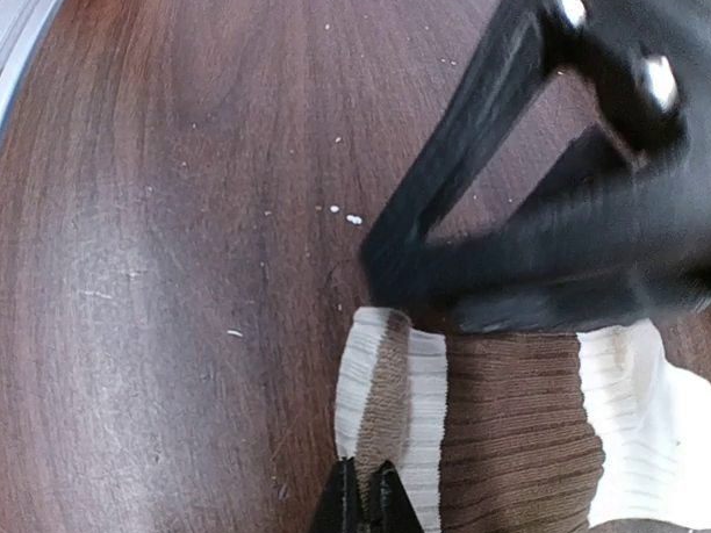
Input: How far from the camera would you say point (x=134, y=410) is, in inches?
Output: Somewhere near 3.4 in.
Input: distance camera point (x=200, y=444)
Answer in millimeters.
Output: 89 mm, roughly.
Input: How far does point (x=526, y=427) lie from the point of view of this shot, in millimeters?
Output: I'd say 117 mm.
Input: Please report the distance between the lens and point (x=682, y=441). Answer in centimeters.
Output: Approximately 13.6 cm.
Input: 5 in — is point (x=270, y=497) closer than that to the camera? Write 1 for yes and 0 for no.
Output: 1
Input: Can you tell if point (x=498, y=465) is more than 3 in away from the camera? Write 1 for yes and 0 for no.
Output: 1
